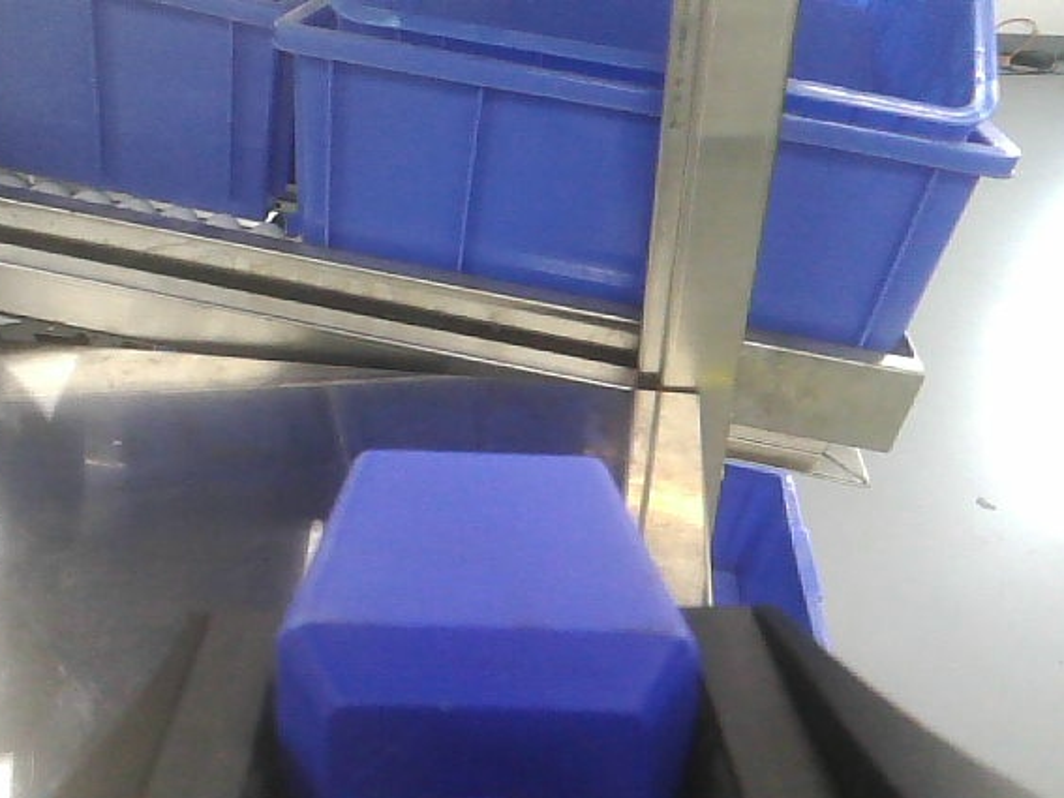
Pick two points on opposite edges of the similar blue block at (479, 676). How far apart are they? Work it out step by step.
Real span ≈ 4.2 cm
Edge pixels: (280, 676), (697, 676)
Apparent span = 697 − 280 = 417 px
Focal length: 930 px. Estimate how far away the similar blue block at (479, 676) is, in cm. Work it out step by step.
Distance from the camera = focal length × real span / apparent span = 930 × 4.2 / 417 = 9.4 cm
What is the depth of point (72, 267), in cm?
66.0
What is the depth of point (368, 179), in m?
0.66
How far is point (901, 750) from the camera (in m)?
0.08
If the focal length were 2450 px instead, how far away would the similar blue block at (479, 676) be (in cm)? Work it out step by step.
Distance from the camera = focal length × real span / apparent span = 2450 × 4.2 / 417 = 24.7 cm
